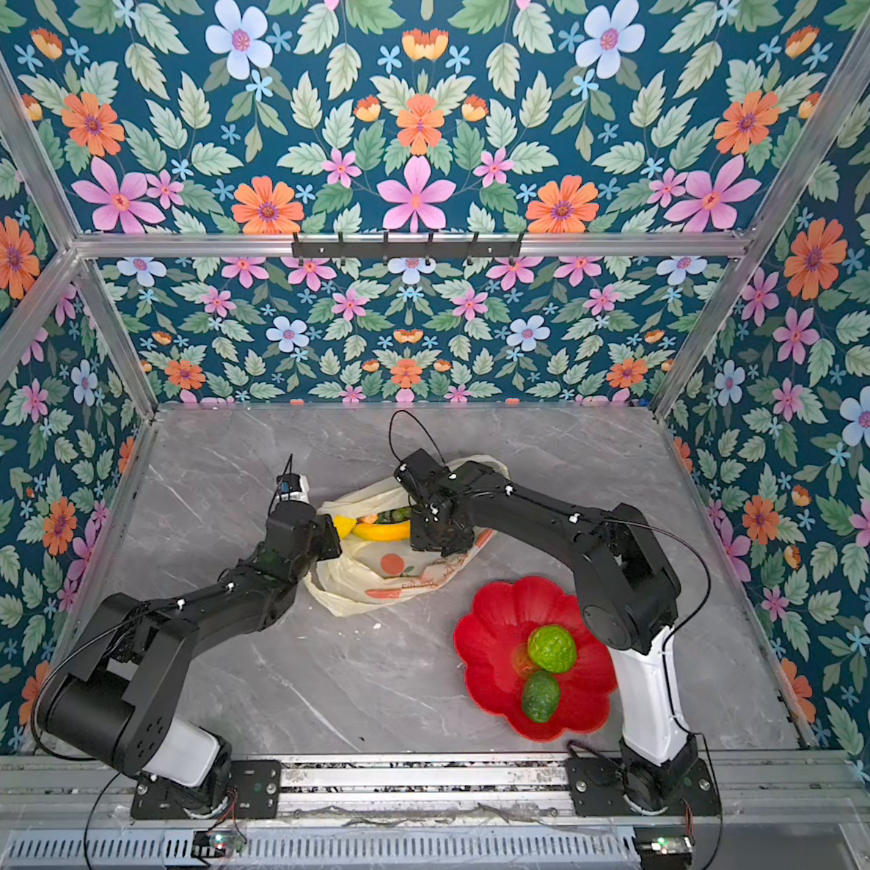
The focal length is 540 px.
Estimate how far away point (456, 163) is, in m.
0.857
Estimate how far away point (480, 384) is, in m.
1.225
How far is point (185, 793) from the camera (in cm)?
68.4
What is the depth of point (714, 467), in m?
1.088
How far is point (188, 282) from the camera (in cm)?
102.5
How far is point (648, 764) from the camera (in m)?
0.649
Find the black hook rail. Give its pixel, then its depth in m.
(477, 247), 0.933 m
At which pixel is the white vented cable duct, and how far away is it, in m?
(448, 849), 0.716 m
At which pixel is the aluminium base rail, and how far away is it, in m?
(497, 794), 0.754 m
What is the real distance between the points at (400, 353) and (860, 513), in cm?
81.4
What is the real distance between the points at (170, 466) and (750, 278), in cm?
117.4
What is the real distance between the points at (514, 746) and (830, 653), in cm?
50.6
